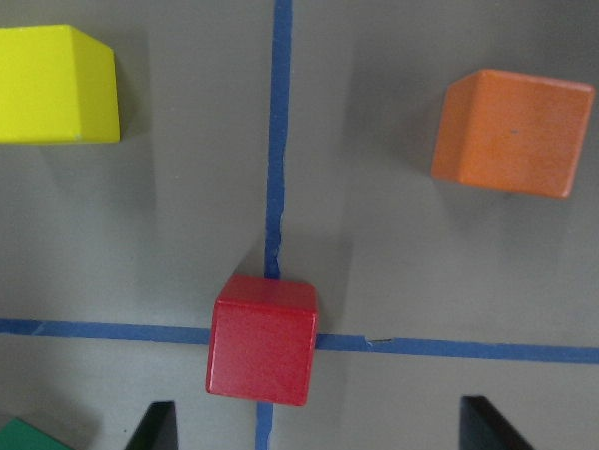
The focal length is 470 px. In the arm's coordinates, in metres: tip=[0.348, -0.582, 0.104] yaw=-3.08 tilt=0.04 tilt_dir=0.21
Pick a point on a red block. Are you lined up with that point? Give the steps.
Red block: pixel (263, 326)
Going straight down, the gripper lands at: (312, 351)
Offset right in the image ≈ -0.022 m
Offset up in the image ≈ 0.012 m
Image right, in the arm's axes = (cos(yaw), sin(yaw)) = (cos(-3.08), sin(-3.08)) = (-0.998, -0.062)
Image up, in the arm's axes = (-sin(yaw), cos(yaw)) = (0.062, -0.998)
Move = offset right × image right + offset up × image up = -0.022 × (-0.998, -0.062) + 0.012 × (0.062, -0.998) = (0.023, -0.011) m
Goal = tip + move = (0.348, -0.582) + (0.023, -0.011) = (0.371, -0.593) m
Length of the move = √(0.023² + (-0.011)²) = 0.025 m
Lined up (within 0.02 m)? 0.025 ≥ 0.02, so no
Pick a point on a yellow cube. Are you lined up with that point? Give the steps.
Yellow cube: pixel (43, 80)
Going straight down, the gripper lands at: (312, 351)
Offset right in the image ≈ -0.116 m
Offset up in the image ≈ 0.125 m
Image right, in the arm's axes = (cos(yaw), sin(yaw)) = (cos(-3.08), sin(-3.08)) = (-0.998, -0.062)
Image up, in the arm's axes = (-sin(yaw), cos(yaw)) = (0.062, -0.998)
Move = offset right × image right + offset up × image up = -0.116 × (-0.998, -0.062) + 0.125 × (0.062, -0.998) = (0.124, -0.118) m
Goal = tip + move = (0.348, -0.582) + (0.124, -0.118) = (0.472, -0.700) m
Length of the move = √(0.124² + (-0.118)²) = 0.171 m
Lined up (within 0.02 m)? 0.171 ≥ 0.02, so no
